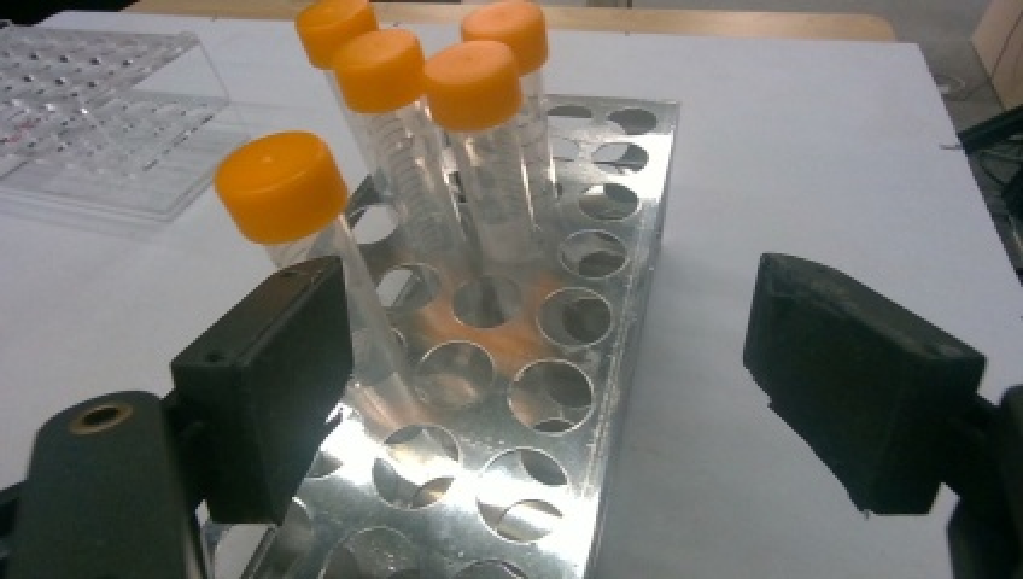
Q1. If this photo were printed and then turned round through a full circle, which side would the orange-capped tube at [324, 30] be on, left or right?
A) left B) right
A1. A)

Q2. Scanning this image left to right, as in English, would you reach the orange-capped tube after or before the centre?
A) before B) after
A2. A)

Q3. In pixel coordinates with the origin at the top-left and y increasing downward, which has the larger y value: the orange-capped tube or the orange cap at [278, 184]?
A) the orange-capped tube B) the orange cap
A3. B)

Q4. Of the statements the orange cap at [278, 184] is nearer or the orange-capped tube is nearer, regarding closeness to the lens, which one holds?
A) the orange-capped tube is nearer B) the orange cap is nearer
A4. B)

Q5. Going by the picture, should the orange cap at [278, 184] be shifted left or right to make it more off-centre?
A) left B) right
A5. A)

